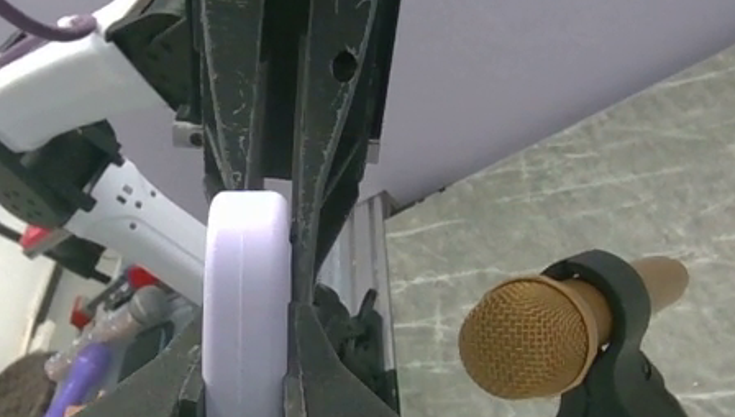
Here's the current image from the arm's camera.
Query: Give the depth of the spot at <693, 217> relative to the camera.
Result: About 25.6 inches
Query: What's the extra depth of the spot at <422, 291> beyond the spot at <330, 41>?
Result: About 21.9 inches
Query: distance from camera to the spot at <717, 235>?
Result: About 24.6 inches
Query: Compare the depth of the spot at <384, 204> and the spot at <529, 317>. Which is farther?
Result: The spot at <384, 204>
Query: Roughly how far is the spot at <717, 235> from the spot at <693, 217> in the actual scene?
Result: About 1.2 inches
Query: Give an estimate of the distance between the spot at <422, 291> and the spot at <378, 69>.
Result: About 21.5 inches
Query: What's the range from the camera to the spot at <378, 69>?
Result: About 9.7 inches
